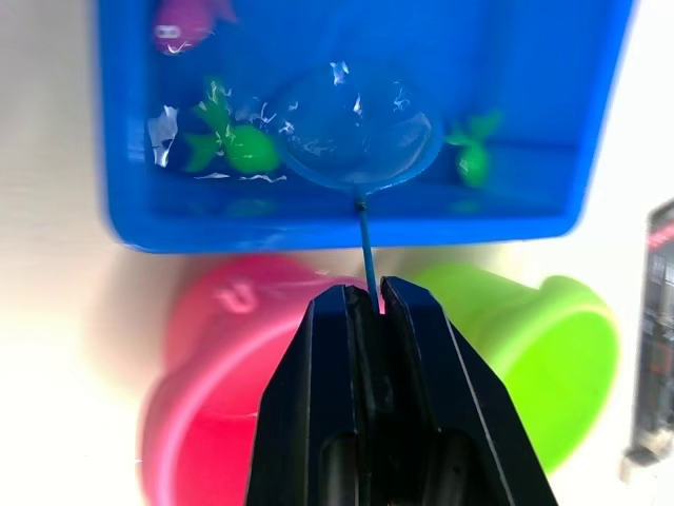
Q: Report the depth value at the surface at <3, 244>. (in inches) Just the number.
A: 6.0
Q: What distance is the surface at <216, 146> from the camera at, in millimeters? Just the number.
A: 165
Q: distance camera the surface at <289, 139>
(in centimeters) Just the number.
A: 16.7
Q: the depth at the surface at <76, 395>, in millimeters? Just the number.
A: 180
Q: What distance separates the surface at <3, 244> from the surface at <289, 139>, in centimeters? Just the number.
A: 11.5
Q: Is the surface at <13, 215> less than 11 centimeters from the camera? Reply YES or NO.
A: NO.
